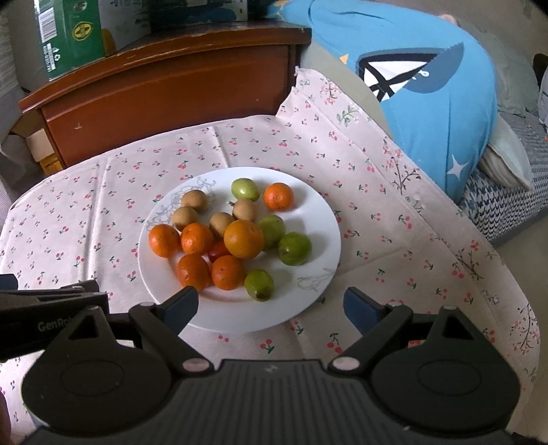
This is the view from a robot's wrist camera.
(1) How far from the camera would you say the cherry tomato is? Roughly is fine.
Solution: It's roughly 23 centimeters from the lens.
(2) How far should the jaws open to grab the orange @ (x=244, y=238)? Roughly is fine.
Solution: Best guess: 3 centimeters.
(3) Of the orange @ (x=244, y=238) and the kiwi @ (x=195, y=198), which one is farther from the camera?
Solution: The kiwi is deeper.
